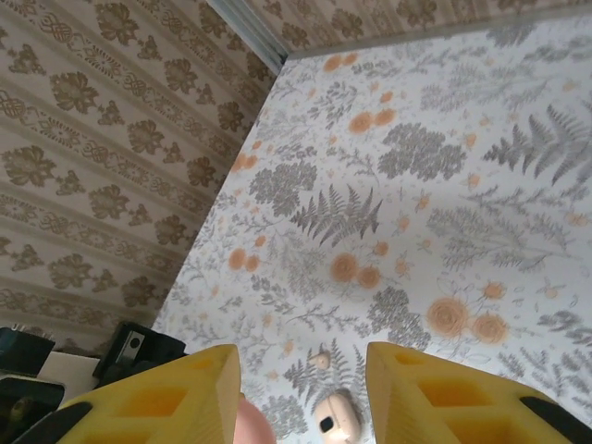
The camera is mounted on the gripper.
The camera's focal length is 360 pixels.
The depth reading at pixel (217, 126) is 79.3 centimetres.
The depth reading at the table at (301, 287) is 51.7 centimetres.
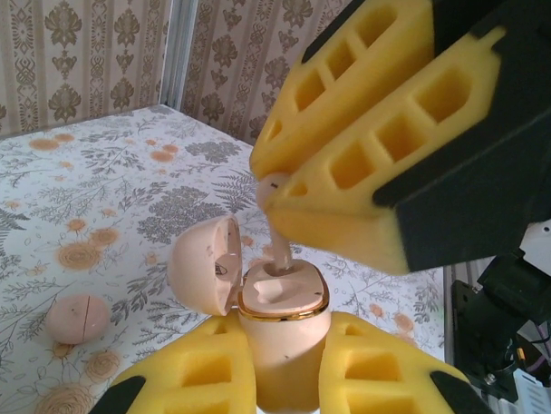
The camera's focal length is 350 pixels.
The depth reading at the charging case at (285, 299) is 8.3 centimetres.
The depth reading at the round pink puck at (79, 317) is 31.9 centimetres.
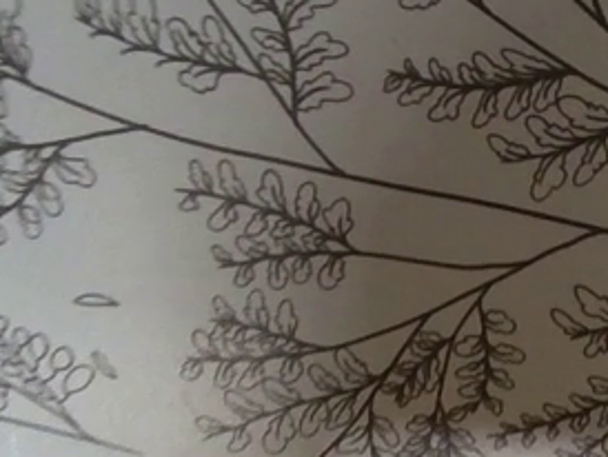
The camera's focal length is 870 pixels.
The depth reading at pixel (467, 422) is 9.6 centimetres.
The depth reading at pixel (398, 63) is 8.5 centimetres.
